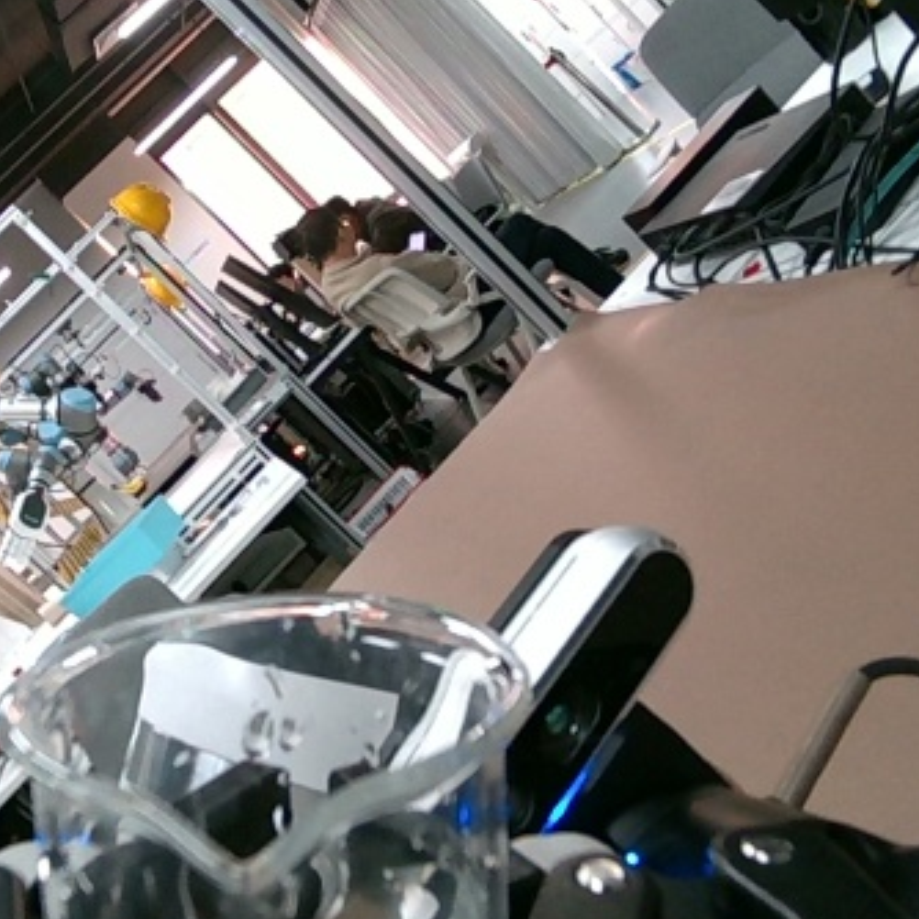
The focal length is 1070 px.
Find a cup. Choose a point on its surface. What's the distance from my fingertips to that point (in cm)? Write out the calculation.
Where the fingertips would meet: pixel (318, 774), depth ≈ 16.4 cm
Cup: pixel (268, 774), depth ≈ 11.5 cm
Forward = object depth - fingertip depth = 11.5 - 16.4 = -4.9 cm
Right of the fingertips ≈ -0.2 cm
Down from the fingertips ≈ -1.8 cm
Distance = √(forward² + right² + down²) = √((-4.9)² + (-0.2)² + (-1.8)²) = 5.2 cm
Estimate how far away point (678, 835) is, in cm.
16.7
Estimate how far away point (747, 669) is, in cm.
54.6
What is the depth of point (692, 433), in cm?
82.7
